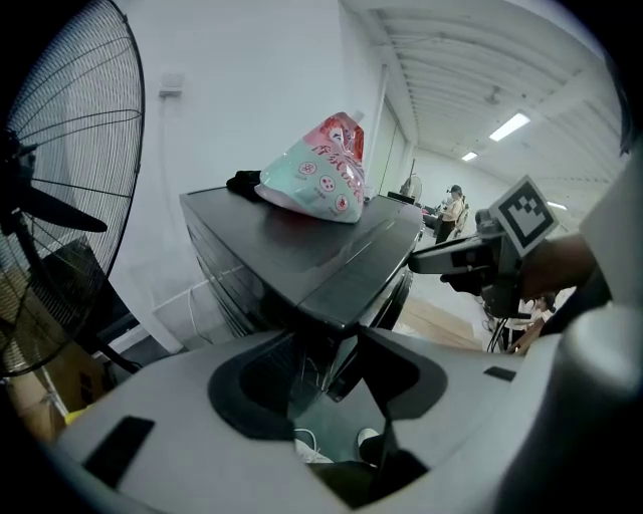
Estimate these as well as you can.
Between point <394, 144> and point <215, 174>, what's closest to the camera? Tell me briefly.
Point <215, 174> is nearer the lens.
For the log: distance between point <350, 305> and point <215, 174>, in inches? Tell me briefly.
Around 30.9 inches.
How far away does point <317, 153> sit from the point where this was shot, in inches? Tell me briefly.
Approximately 7.6 inches.
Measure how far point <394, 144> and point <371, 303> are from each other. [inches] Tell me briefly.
They're about 166.4 inches apart.
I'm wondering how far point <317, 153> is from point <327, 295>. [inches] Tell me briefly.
About 7.7 inches.
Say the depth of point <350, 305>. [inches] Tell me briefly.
Somewhere near 4.2 inches.
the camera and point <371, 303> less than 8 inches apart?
Yes
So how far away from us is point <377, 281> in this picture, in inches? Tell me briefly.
5.0 inches or so.
